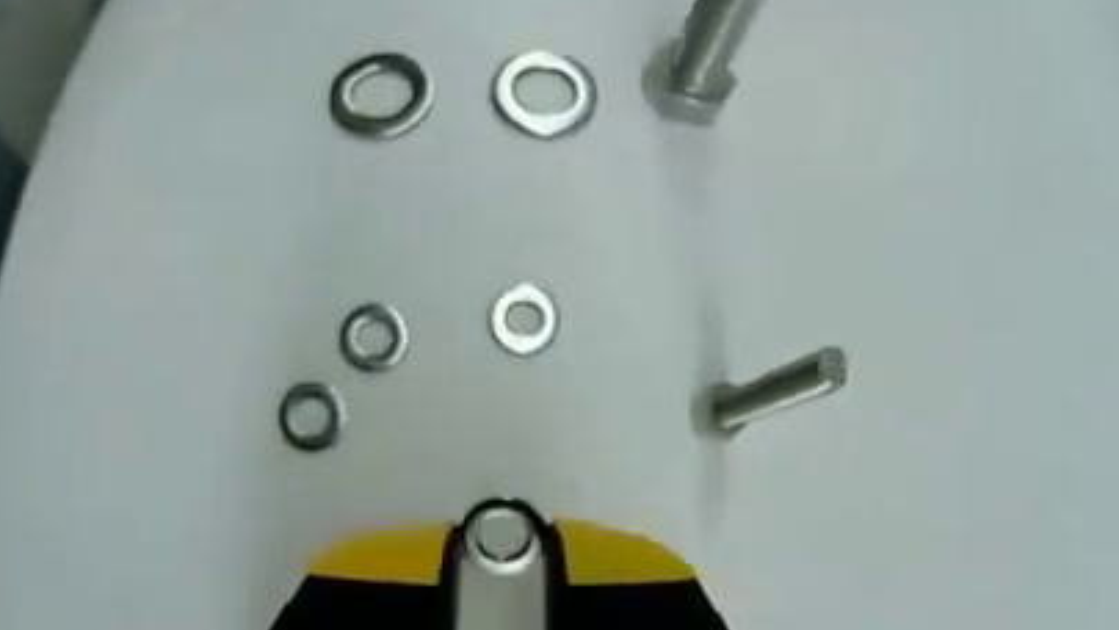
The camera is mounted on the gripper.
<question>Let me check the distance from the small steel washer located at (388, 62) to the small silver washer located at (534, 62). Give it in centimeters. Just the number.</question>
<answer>5.1</answer>
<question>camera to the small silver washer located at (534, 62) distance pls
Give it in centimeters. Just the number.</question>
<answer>19.5</answer>
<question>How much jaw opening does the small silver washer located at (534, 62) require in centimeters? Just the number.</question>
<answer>3.3</answer>
